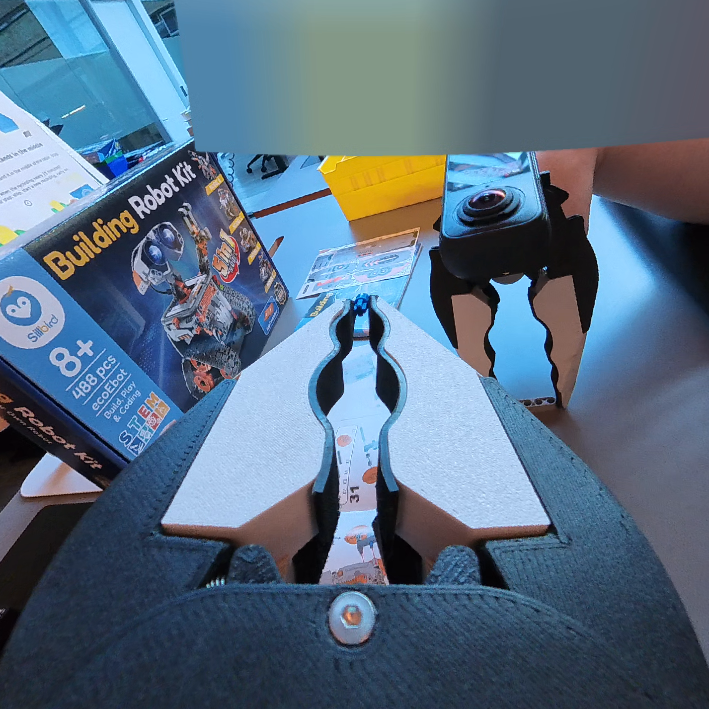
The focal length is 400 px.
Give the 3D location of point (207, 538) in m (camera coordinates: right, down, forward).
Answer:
(-0.023, 0.029, 0.066)

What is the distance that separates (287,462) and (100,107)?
21.318ft

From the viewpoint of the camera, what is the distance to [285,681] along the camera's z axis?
4.7 centimetres

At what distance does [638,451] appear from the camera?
0.246 m

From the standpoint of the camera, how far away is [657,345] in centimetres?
29.4

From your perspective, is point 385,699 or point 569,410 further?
point 569,410

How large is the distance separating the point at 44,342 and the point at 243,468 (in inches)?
10.29

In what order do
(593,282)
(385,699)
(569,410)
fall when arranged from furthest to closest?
1. (569,410)
2. (593,282)
3. (385,699)

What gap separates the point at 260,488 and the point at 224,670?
0.090ft

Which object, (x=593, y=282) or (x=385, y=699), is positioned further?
(x=593, y=282)

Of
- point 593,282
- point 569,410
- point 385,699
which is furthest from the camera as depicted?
point 569,410

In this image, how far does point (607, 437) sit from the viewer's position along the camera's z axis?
25.9 centimetres

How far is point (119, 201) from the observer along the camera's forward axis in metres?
0.327

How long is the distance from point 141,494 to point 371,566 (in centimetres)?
20.3

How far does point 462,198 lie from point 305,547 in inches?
8.90

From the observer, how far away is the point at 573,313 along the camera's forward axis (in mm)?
244

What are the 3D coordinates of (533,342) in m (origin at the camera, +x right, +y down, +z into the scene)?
(0.156, -0.011, 0.342)

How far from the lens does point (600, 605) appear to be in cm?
5.5

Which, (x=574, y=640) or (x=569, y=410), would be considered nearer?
(x=574, y=640)

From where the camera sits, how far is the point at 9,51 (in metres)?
4.047

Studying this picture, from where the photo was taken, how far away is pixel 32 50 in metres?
4.258

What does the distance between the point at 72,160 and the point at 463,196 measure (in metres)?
0.482

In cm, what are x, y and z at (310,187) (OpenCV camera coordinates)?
(-10.8, -42.0, 98.6)
